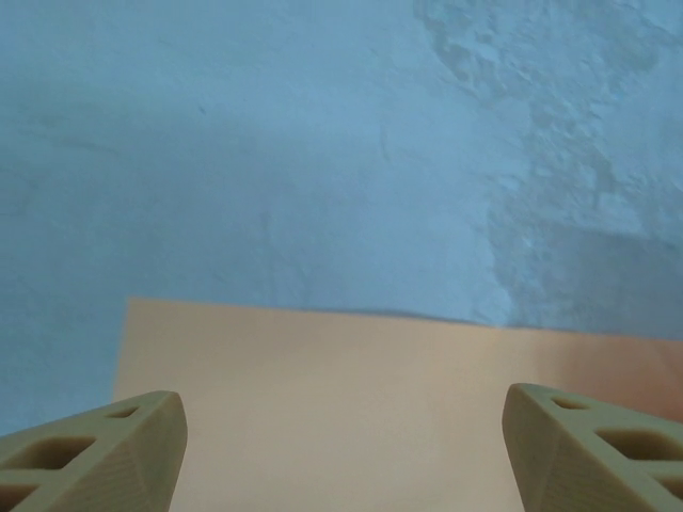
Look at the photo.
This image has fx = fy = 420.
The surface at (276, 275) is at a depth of seventeen centimetres.
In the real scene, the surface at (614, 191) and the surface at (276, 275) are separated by twenty-four centimetres, point to point.
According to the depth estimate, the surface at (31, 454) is seven centimetres from the camera.
